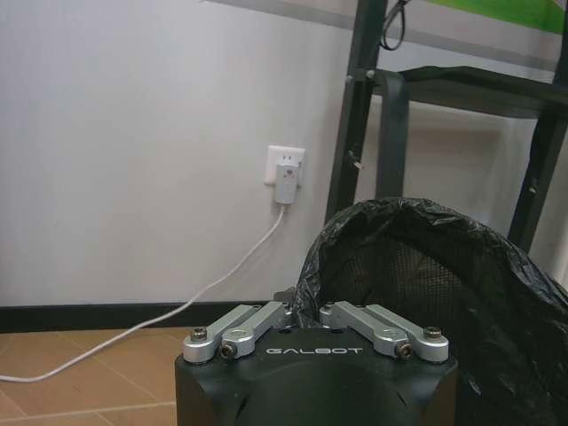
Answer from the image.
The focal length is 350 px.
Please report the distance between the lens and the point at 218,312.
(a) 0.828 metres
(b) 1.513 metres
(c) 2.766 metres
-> a
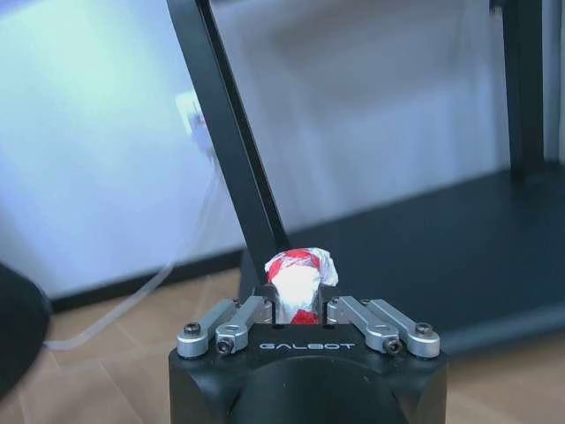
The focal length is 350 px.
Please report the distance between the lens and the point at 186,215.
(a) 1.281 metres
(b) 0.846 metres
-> b
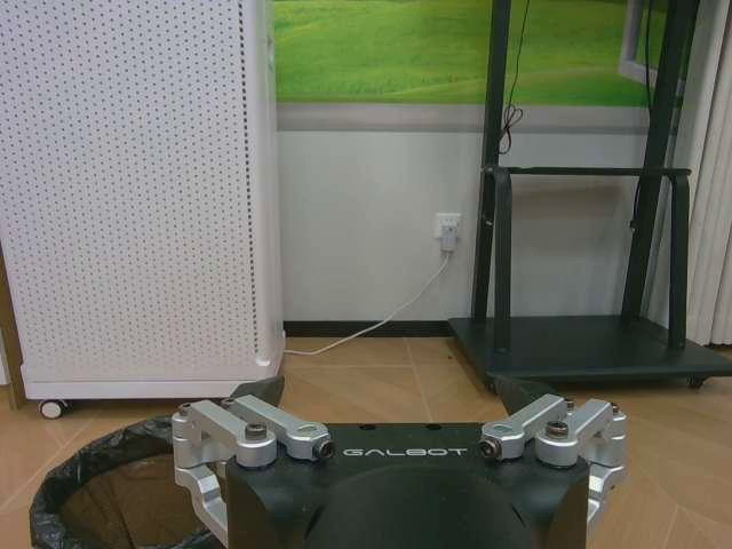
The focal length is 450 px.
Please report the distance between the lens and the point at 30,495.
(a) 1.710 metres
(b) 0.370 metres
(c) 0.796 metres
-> c
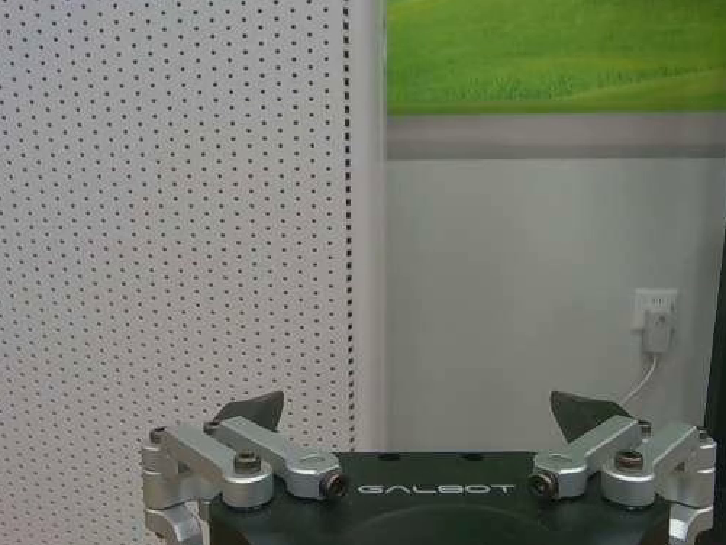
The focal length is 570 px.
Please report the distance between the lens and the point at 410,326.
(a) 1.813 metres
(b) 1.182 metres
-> b
